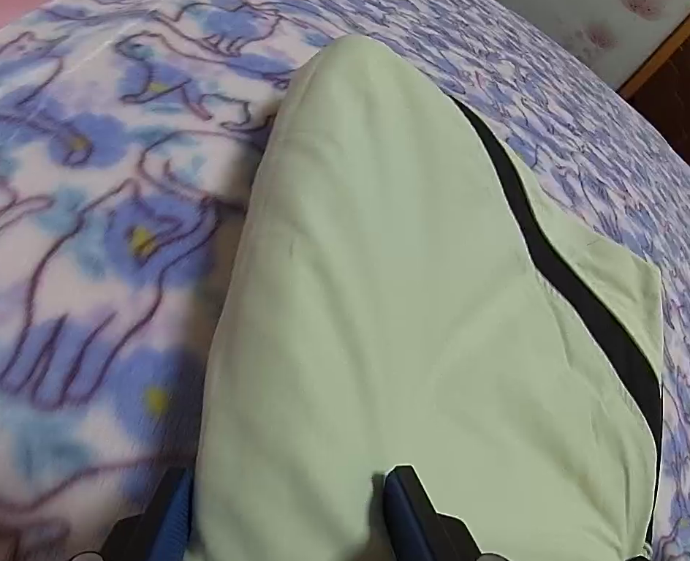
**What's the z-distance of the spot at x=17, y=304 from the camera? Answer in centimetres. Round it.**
13

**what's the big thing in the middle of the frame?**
folded pale green fabric item, likely clothing

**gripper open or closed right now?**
open

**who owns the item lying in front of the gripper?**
Can't tell who owns it from a photo.

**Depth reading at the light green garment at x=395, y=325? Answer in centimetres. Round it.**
15

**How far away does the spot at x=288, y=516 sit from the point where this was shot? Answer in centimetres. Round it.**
10

